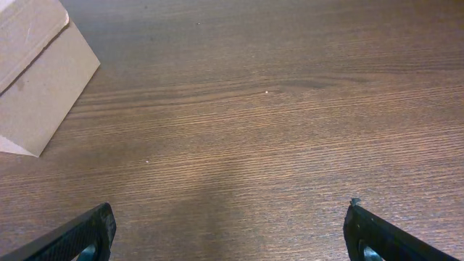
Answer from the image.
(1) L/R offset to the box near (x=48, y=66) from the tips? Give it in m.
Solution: 0.177 metres to the left
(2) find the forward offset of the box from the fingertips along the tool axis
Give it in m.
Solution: approx. 0.158 metres
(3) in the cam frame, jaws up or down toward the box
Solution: up
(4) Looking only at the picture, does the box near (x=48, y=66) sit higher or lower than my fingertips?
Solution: higher
